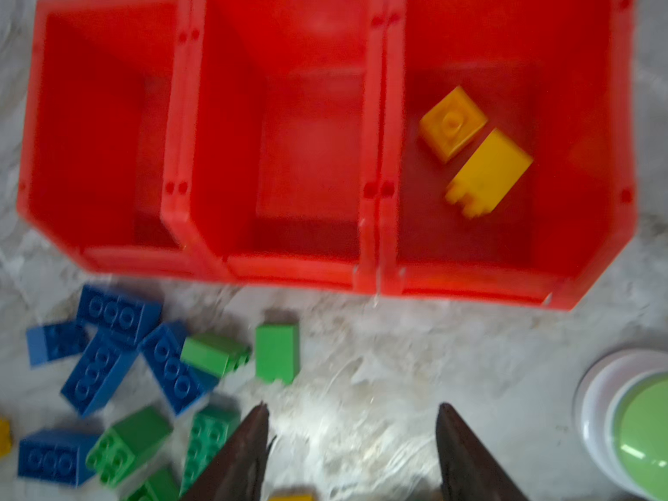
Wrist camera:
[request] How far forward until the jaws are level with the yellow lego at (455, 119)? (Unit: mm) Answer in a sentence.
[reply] The axial distance from the jaws to the yellow lego at (455, 119) is 153 mm.
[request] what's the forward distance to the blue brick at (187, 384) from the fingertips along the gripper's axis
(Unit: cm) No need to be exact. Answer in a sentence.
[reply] Along the gripper's pointing direction, the blue brick at (187, 384) lies ahead of the fingertips by 10 cm.
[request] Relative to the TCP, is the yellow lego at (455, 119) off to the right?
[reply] Yes
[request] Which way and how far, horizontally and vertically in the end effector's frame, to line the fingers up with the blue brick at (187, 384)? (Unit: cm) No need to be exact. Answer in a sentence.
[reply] To center the blue brick at (187, 384) on the tool axis, the gripper moves 13 cm left and 10 cm down.
